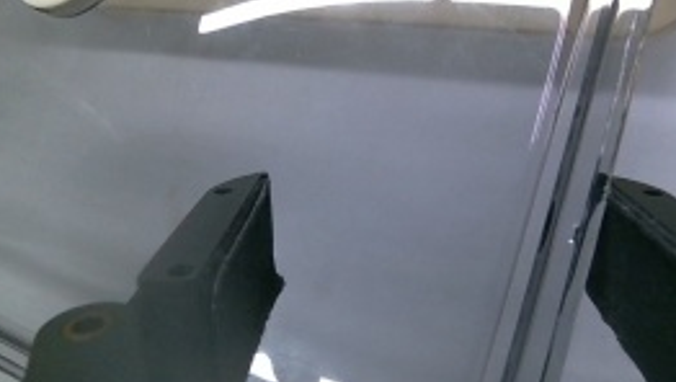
Question: which one is more distant point (220, 76) or point (290, 254)
Answer: Point (220, 76).

Question: Could you work out the distance between point (383, 326) and point (424, 189)? Use inches. No need to be exact.
Answer: 2 in.

Question: i need the depth for point (367, 153)
Use inches. No need to be exact.
Answer: 7 in.

